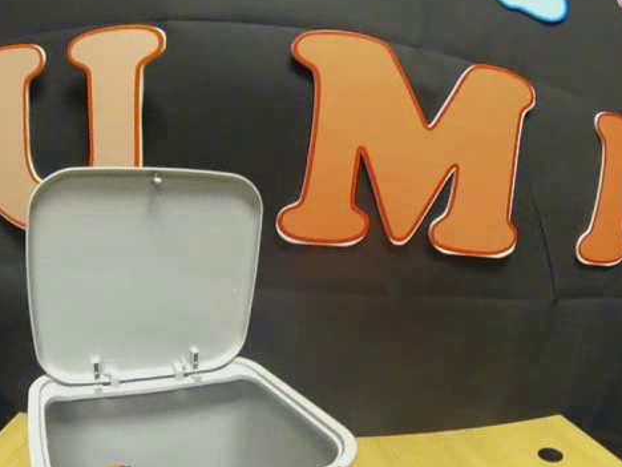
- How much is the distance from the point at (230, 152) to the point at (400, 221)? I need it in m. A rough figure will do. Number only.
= 0.25
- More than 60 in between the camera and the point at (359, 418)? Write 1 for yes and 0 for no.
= 0
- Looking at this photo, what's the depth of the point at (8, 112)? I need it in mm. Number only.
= 464
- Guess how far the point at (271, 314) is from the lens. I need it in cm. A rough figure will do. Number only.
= 59
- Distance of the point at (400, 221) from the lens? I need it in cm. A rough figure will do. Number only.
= 58
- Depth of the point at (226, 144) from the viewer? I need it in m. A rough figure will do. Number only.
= 0.53
